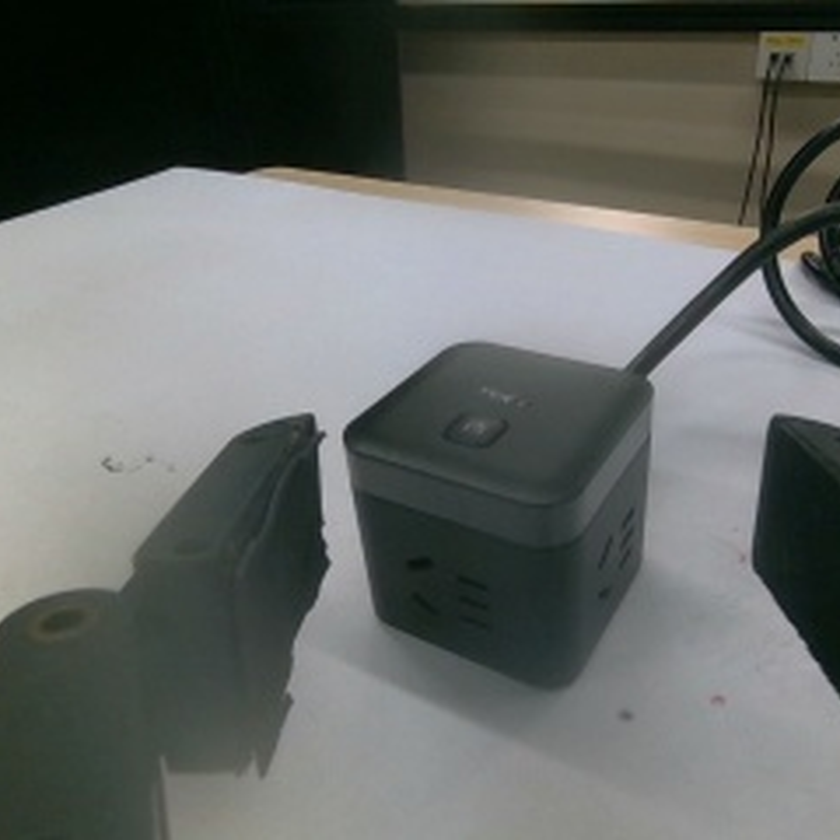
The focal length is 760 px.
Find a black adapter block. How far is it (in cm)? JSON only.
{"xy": [502, 446], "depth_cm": 16.6}
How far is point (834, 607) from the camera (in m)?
0.08
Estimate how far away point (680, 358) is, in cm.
31.4
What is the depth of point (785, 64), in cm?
129.8
